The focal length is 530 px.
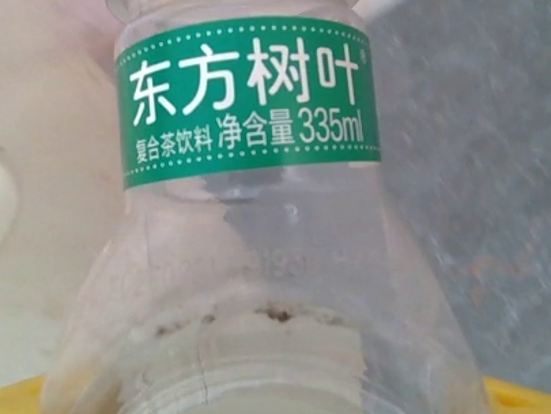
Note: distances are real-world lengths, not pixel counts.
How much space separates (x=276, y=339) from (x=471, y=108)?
38.3cm

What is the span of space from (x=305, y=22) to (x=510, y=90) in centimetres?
37.3

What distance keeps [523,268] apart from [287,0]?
1.031 ft

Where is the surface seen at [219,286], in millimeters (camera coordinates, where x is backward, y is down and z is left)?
(-65, 10, 7)

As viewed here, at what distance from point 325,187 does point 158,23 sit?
0.104 feet

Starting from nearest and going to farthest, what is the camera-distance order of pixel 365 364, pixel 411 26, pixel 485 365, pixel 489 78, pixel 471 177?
1. pixel 365 364
2. pixel 485 365
3. pixel 471 177
4. pixel 489 78
5. pixel 411 26

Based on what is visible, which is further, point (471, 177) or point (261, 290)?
point (471, 177)

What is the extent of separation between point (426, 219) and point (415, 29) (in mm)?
186

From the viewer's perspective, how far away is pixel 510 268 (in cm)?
33.7

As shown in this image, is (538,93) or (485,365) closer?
(485,365)

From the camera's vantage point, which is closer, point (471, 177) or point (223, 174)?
point (223, 174)

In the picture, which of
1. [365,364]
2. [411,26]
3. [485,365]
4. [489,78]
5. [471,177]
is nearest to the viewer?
[365,364]

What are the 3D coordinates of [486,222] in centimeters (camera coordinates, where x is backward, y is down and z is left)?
(-35.8, 1.1, -14.3)

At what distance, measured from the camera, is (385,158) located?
0.413m

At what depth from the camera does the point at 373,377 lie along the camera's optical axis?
6.0cm

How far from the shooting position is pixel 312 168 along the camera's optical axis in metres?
0.072

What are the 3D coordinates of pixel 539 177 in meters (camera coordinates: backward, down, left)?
(-0.356, -0.020, -0.180)

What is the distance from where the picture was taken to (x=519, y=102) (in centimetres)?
38.8

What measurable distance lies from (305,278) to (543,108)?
37.4cm

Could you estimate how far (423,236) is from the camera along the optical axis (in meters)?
0.371

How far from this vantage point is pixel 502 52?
41.3 centimetres

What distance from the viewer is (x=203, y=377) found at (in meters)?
0.059

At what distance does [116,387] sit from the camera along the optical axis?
0.062 m
